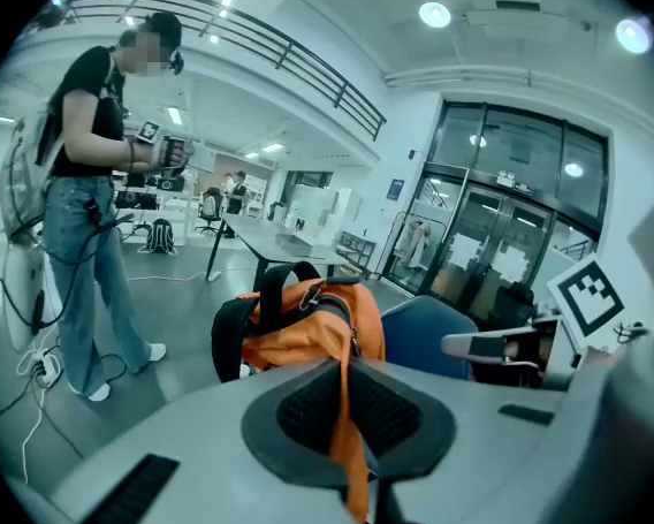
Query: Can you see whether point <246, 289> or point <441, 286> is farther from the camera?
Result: point <441, 286>
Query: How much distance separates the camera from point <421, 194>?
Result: 3.22 meters
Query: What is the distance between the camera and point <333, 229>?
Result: 3.89 meters
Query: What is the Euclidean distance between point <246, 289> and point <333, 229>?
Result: 2.54 meters
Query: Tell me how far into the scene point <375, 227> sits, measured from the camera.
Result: 3.62 meters
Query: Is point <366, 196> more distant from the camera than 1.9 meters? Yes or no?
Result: yes
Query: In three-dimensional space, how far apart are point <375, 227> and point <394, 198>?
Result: 0.71 meters
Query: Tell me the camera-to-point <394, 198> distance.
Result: 3.33 meters
